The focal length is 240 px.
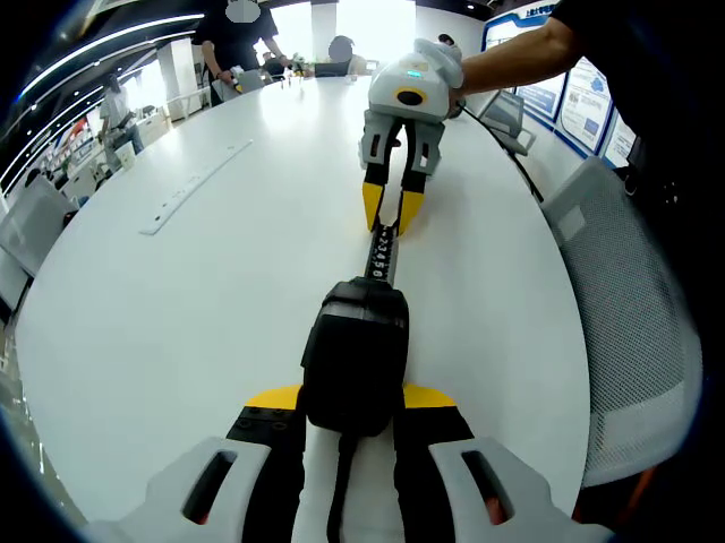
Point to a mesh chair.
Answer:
(633, 327)

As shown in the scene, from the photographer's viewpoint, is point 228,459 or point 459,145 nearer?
point 228,459

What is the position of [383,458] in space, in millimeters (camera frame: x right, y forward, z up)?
(18, 130, -129)

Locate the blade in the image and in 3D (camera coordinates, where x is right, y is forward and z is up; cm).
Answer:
[383, 251], at (2.4, 22.9, 2.2)

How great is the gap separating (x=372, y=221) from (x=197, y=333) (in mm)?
208

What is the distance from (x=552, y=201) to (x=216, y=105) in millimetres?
1516

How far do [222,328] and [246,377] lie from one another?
2.05 inches

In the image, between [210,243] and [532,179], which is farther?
[532,179]

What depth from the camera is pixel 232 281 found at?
0.22 meters

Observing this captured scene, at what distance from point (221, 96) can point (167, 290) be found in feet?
4.37

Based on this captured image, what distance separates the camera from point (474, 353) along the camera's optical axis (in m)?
0.19

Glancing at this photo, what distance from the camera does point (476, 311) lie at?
0.691 ft

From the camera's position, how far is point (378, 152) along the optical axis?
0.22 m

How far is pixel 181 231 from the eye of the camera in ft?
0.86

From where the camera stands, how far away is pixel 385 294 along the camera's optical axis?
107 millimetres

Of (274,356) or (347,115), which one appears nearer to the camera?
(274,356)

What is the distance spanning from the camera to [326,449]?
133 mm

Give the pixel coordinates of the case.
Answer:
[355,358]

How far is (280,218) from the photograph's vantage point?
0.898ft

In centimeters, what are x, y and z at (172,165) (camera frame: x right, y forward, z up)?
(-44.8, 40.0, 26.4)
